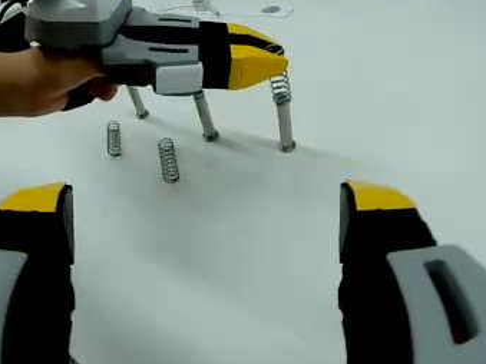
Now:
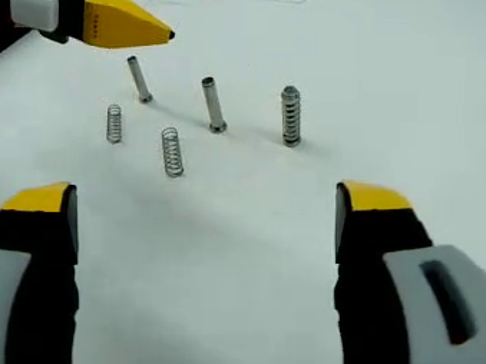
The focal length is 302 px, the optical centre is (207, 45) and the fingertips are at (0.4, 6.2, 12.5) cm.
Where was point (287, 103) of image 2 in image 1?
[281, 112]
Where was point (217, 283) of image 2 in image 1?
[216, 279]
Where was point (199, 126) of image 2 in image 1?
[195, 137]
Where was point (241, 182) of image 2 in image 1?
[237, 186]
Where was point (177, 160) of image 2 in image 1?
[174, 167]
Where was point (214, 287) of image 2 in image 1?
[213, 283]
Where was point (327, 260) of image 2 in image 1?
[331, 260]
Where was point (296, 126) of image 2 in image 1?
[289, 133]
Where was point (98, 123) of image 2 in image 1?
[98, 139]
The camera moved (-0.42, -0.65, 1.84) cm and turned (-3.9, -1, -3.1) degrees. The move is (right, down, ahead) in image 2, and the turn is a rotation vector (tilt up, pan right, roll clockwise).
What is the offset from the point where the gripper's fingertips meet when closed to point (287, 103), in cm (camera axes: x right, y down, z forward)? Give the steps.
In image 1: (281, 112)
Lens distortion: small
Without the rotation = (281, 112) rotated by (3.9, 1, 3.1) degrees = (282, 95)
Shift in y = 95 - 103 = -8 px, too small to triangulate
Depth ≈ 22.9 cm
Right of the camera ≈ 6.3 cm
Down from the camera ≈ 4.6 cm
Offset = (right, down, depth) - fingertips = (6.3, 4.6, 22.9) - (0.4, 6.2, 12.5) = (5.9, -1.6, 10.4) cm
Would closing now pinch that exact spot? no
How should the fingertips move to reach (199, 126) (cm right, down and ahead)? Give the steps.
In image 1: (195, 137)
Lens distortion: too large to triangulate
Depth ≈ 29.5 cm
Right of the camera ≈ -0.7 cm
Down from the camera ≈ 8.2 cm
Offset = (right, down, depth) - fingertips = (-0.7, 8.2, 29.5) - (0.4, 6.2, 12.5) = (-1.1, 2.0, 17.0) cm
Would closing now pinch that exact spot? no
